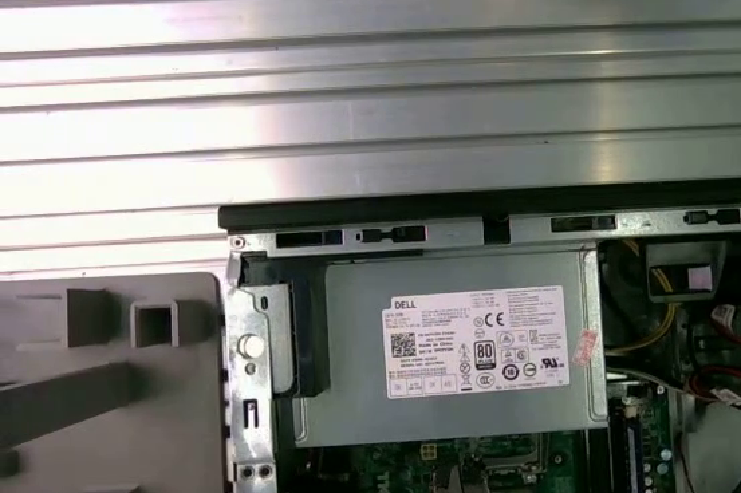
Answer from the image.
est. distance the holder block near [109, 407] to the power supply box near [454, 351] ... 10.3 inches.
the power supply box near [454, 351] est. width ... 3.0 inches.
the power supply box near [454, 351] longest dimension ... 4.5 inches.
less depth (the holder block near [109, 407] vs the power supply box near [454, 351]) ... The power supply box.
